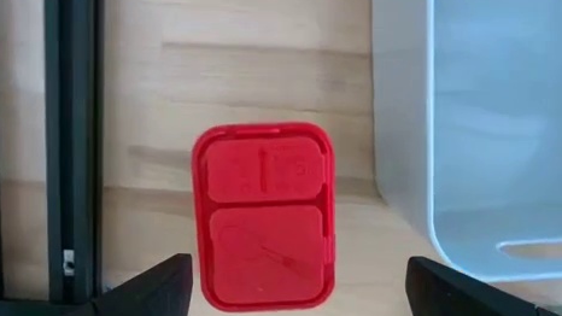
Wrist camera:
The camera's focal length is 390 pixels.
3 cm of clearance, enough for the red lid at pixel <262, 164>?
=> Nope.
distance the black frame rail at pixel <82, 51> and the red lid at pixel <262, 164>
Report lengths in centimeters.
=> Roughly 11.3 cm in a straight line.
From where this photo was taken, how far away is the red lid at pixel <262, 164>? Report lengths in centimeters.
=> Its depth is about 13.1 cm.
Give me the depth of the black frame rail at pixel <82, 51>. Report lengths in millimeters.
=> The depth is 180 mm.
